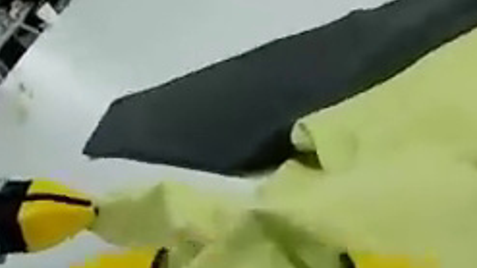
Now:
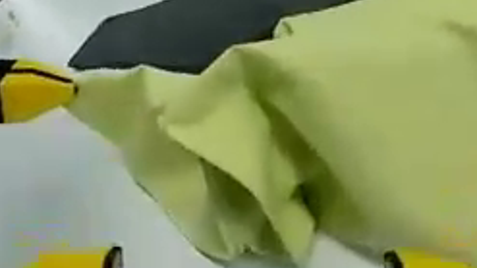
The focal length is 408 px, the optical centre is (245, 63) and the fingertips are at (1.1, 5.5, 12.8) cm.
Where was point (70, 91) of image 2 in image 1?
[91, 214]
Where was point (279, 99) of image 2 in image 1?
[302, 252]
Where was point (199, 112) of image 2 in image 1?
out of view
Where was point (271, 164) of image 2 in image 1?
out of view
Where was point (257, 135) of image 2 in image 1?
out of view
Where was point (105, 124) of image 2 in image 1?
[130, 242]
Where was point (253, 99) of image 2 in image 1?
[278, 251]
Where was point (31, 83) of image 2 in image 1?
[50, 211]
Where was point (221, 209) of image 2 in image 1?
out of view
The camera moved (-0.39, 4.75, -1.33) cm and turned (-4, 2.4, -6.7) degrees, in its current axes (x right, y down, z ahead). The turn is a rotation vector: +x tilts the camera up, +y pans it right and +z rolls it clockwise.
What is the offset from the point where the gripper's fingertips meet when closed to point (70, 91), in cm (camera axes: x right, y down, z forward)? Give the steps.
Match in image 1: (91, 214)
Lens distortion: too large to triangulate
Depth: about 23.3 cm
Right of the camera: about -10.7 cm
Down from the camera: about 1.7 cm
Offset = (right, down, depth) - fingertips = (-10.7, 1.7, 23.3) - (1.1, 5.5, 12.8) = (-11.8, -3.8, 10.5) cm
Between the fingers? no
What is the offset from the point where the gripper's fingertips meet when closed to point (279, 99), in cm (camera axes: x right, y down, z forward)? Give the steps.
Match in image 1: (302, 252)
Lens distortion: too large to triangulate
Depth: about 15.2 cm
Right of the camera = (x - centre x) * depth / focal length = (279 - 245) * 15.2 / 408 = 1.3 cm
Down from the camera = (y - centre y) * depth / focal length = (99 - 63) * 15.2 / 408 = 1.3 cm
Offset = (right, down, depth) - fingertips = (1.3, 1.3, 15.2) - (1.1, 5.5, 12.8) = (0.2, -4.2, 2.4) cm
Between the fingers? no
